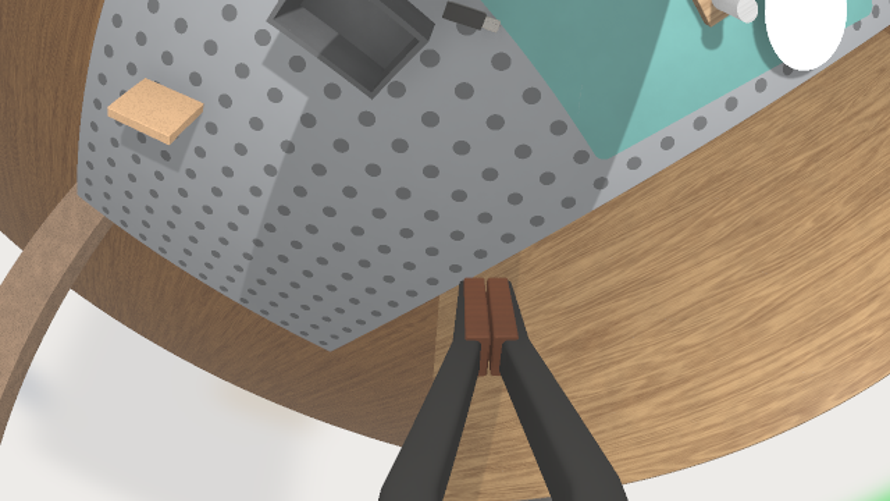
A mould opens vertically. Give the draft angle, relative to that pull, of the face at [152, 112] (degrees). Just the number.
0
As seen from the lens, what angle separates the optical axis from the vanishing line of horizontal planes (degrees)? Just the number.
43
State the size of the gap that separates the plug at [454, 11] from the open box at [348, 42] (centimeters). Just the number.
1
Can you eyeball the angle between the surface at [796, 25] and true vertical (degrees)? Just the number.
90
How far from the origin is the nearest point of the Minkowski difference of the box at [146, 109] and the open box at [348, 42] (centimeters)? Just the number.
18
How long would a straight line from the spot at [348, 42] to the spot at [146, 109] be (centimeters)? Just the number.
25
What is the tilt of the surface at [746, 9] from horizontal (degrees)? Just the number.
1
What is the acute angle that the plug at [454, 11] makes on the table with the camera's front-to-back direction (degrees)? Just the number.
75
